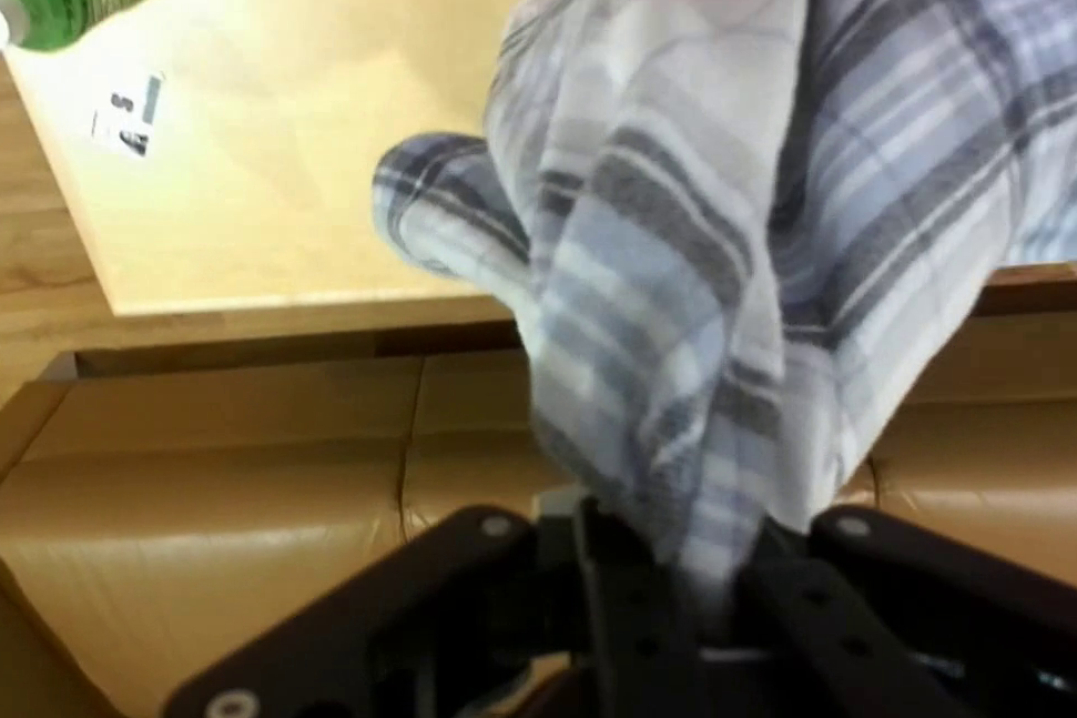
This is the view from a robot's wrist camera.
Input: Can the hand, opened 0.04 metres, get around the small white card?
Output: No.
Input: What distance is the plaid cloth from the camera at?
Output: Approx. 0.158 metres.
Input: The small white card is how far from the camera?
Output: Approx. 0.725 metres.
